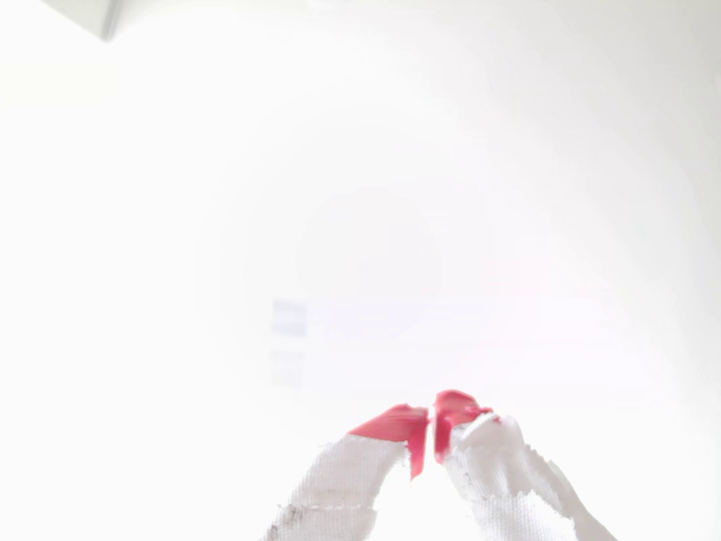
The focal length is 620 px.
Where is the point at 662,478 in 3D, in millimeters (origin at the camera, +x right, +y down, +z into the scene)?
(296, 204, 512)

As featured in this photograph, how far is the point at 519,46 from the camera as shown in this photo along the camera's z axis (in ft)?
1.60

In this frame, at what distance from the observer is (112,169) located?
51.0 cm

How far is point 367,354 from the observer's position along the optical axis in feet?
1.69

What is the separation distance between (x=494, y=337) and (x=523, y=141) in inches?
6.60

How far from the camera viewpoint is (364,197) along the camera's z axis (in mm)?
506

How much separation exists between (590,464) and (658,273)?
186mm

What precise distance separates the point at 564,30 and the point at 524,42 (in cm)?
4.1

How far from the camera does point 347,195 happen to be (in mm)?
506

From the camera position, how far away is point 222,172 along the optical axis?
0.51 meters

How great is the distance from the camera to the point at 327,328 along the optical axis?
0.52 meters

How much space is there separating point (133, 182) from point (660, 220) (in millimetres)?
468

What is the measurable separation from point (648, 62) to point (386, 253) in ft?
0.99

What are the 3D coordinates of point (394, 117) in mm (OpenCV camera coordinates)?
(28, -127, 500)

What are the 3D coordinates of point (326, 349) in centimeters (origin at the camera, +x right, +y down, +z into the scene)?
(-2.8, 6.6, 51.6)

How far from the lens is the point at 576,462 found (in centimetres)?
51.3

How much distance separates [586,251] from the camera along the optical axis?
1.637 ft

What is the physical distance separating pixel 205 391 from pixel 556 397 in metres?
0.31
